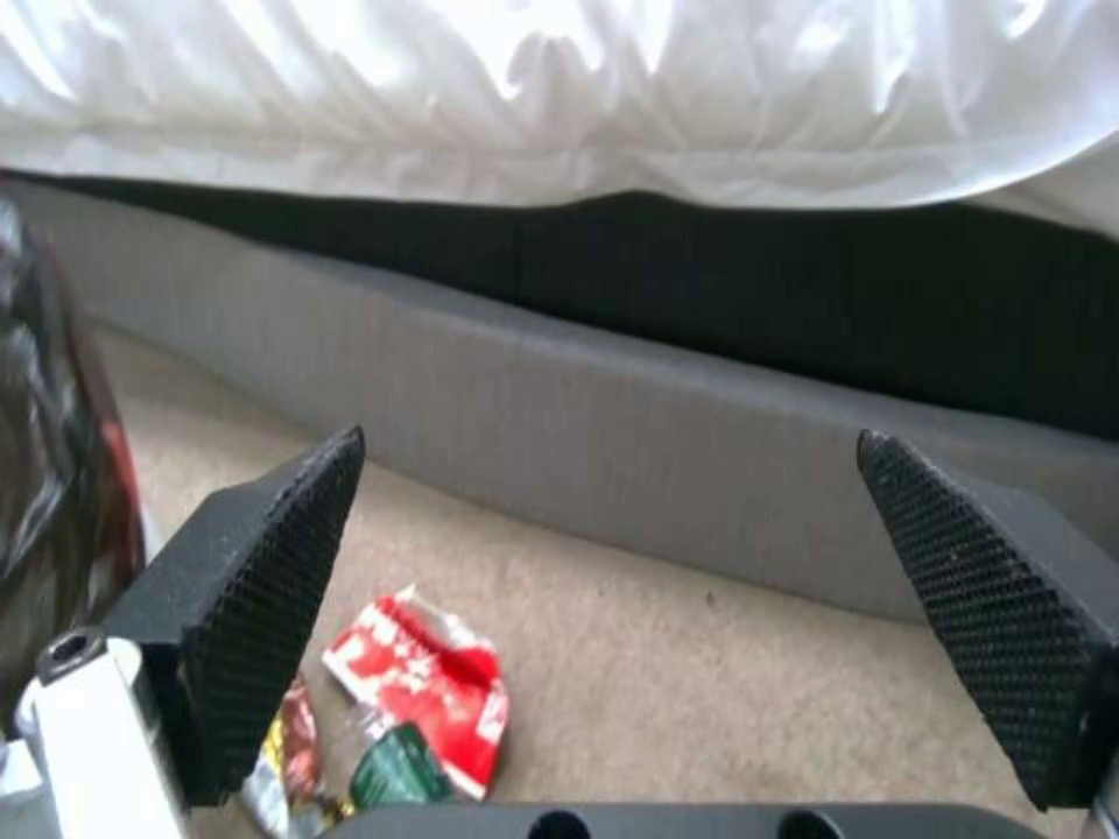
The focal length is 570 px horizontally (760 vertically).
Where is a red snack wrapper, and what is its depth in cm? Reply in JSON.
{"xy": [409, 660], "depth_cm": 47.2}
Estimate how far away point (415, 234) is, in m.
0.531
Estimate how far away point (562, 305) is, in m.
0.532
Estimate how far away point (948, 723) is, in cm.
52.3
